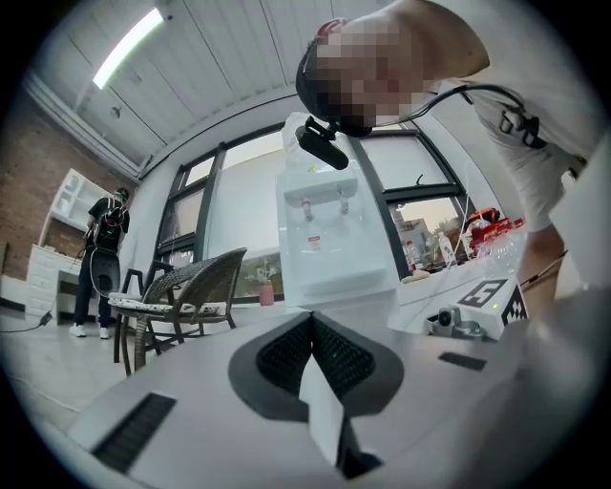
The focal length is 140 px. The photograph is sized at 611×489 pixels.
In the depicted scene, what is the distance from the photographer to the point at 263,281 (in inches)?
42.95

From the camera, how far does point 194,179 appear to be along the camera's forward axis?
69.93 inches

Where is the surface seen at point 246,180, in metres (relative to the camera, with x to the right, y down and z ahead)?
(-0.678, -0.707, 1.439)

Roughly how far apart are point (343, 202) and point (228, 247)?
1.192 metres

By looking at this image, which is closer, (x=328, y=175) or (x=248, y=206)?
(x=328, y=175)

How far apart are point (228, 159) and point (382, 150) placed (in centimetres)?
193.1

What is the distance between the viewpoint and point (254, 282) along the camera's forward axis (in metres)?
1.102

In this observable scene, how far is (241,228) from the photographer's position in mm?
1264

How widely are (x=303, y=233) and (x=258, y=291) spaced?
849 millimetres

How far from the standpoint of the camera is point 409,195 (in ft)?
3.355

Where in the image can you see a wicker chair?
[181, 286]

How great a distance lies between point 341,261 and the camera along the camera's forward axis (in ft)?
1.274

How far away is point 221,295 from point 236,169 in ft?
5.186

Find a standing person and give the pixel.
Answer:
(109,221)

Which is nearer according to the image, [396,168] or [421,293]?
[421,293]

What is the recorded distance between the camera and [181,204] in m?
1.641

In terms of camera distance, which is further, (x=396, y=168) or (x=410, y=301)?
(x=396, y=168)

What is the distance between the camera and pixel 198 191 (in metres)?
1.616

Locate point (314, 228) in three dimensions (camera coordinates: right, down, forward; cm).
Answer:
(1.8, -4.7, 43.2)
